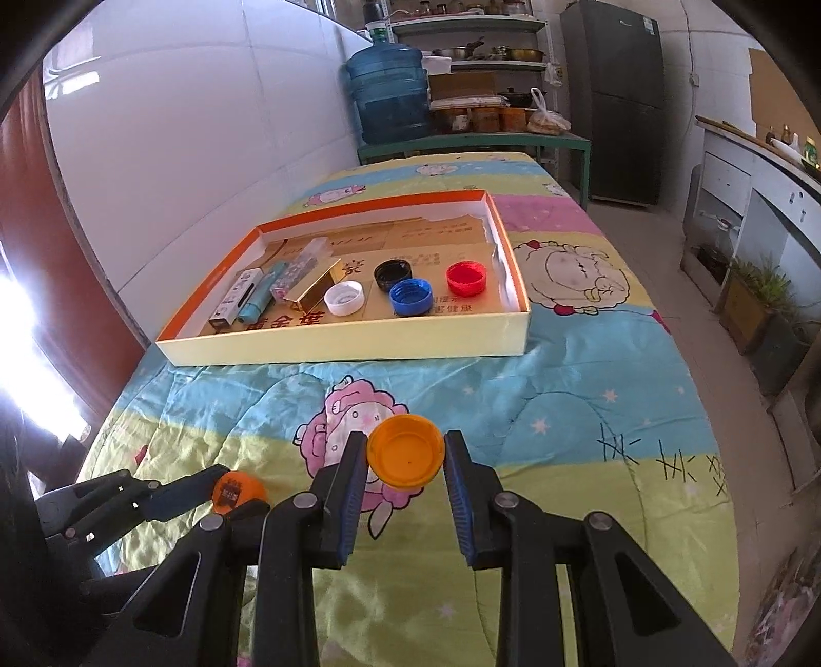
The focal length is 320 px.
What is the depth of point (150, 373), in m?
0.243
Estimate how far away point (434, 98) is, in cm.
85.4
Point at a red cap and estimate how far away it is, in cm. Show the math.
Location: (466, 276)
Edges: (446, 278), (486, 278)
Apparent size = 486 − 446 = 40 px
Actual size ≈ 3.1 cm
Distance from the camera = focal length × actual size / apparent size = 320 × 3.1 / 40 = 24.8 cm
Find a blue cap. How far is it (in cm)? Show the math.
Location: (411, 297)
Edges: (391, 301), (432, 293)
Apparent size = √((432 − 391)² + (301 − 293)²) = 42 px
Actual size ≈ 3.1 cm
Distance from the camera = focal length × actual size / apparent size = 320 × 3.1 / 42 = 23.6 cm
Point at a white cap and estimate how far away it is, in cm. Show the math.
Location: (346, 297)
Edges: (328, 307), (363, 289)
Apparent size = √((363 − 328)² + (307 − 289)²) = 39 px
Actual size ≈ 3.1 cm
Distance from the camera = focal length × actual size / apparent size = 320 × 3.1 / 39 = 25.4 cm
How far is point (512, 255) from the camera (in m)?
0.207
